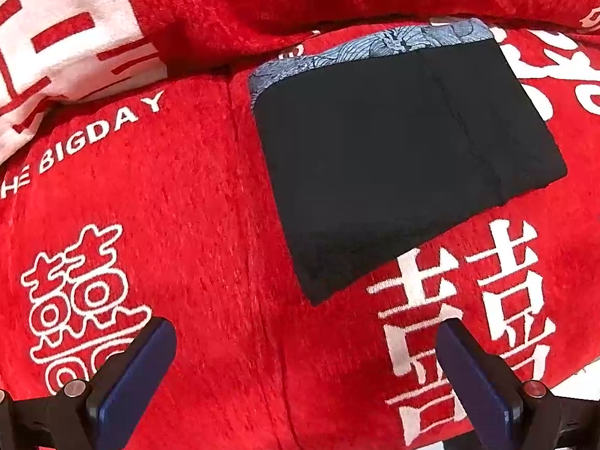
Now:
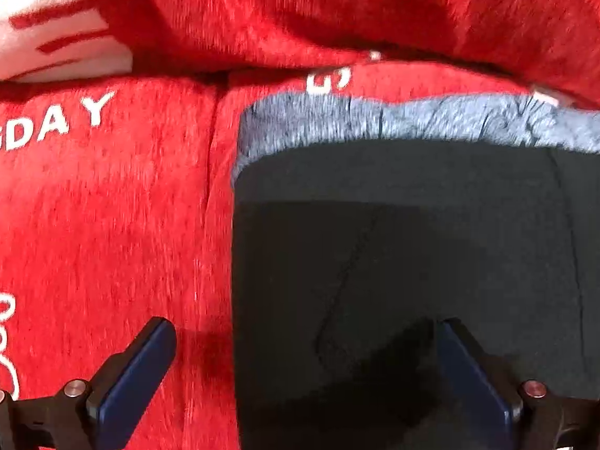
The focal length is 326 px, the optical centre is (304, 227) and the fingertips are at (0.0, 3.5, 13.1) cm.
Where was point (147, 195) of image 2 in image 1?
[201, 142]
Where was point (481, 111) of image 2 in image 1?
[367, 42]
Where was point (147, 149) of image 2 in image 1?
[195, 117]
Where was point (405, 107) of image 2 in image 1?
[325, 52]
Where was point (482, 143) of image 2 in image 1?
[372, 58]
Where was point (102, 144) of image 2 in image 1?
[164, 121]
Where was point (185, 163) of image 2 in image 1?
[219, 119]
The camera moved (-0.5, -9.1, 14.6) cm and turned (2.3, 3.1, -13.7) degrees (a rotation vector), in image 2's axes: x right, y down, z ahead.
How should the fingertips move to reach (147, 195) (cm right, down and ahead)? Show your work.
In image 1: (201, 142)
Lens distortion: too large to triangulate
Depth ≈ 20.3 cm
Right of the camera ≈ -10.7 cm
Down from the camera ≈ -2.2 cm
From the fingertips = (right, down, depth) - fingertips = (-10.7, -2.2, 20.3) - (0.0, 3.5, 13.1) = (-10.7, -5.7, 7.2) cm
Between the fingers? no
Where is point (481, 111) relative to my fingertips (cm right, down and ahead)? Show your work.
In image 1: (367, 42)
Lens distortion: significant, but it mostly cancels in the depth
Without the rotation = (367, 42) rotated by (-2.3, -3.1, 13.7) degrees = (387, 78)
Shift in x = 387 - 481 = -94 px
Pixels from centre = 387 - 304 = 83 px
Depth = (focal length · move right - pixels from centre · move ahead) / shift = (326 · (-0.5) - 83 · 14.6) / (-94) = (-163 - 1211.8) / (-94) = -1374.8 / (-94) = 14.6 cm
Right of the camera ≈ 9.4 cm
Down from the camera ≈ -6.2 cm
From the fingertips = (right, down, depth) - fingertips = (9.4, -6.2, 14.6) - (0.0, 3.5, 13.1) = (9.4, -9.7, 1.5) cm
Between the fingers? no
